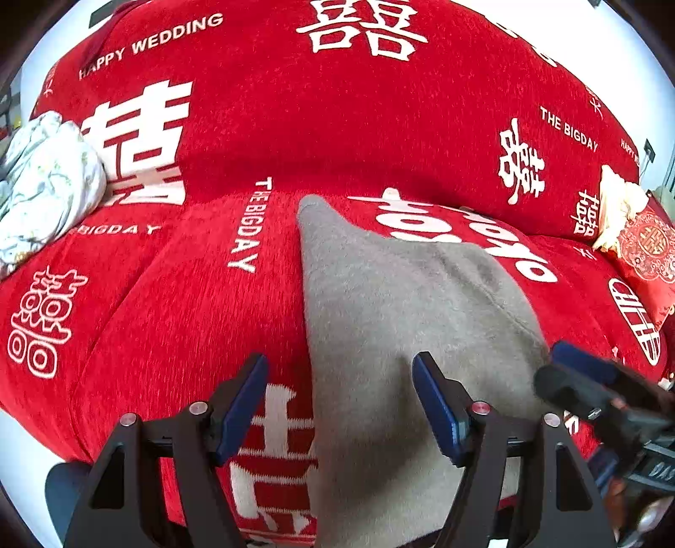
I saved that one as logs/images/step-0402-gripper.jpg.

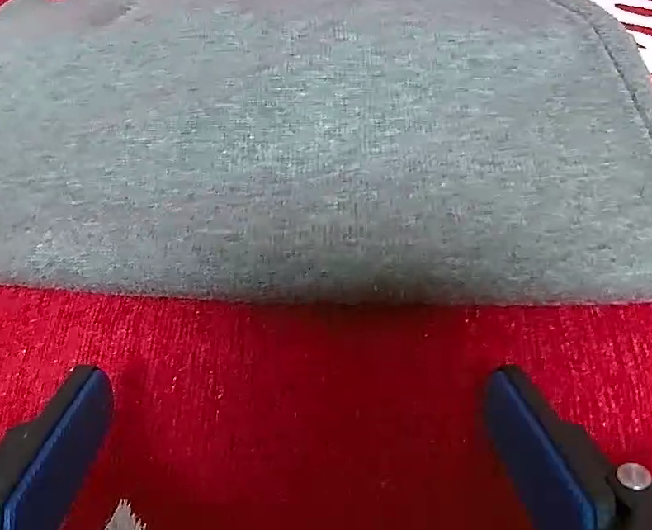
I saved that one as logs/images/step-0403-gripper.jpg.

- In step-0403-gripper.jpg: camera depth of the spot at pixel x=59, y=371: 131 millimetres
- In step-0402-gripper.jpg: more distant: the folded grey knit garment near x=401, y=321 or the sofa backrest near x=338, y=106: the sofa backrest
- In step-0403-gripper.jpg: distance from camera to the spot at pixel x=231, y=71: 179 millimetres
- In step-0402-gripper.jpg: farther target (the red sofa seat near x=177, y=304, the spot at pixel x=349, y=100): the spot at pixel x=349, y=100
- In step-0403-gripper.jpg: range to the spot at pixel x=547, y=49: 168 millimetres
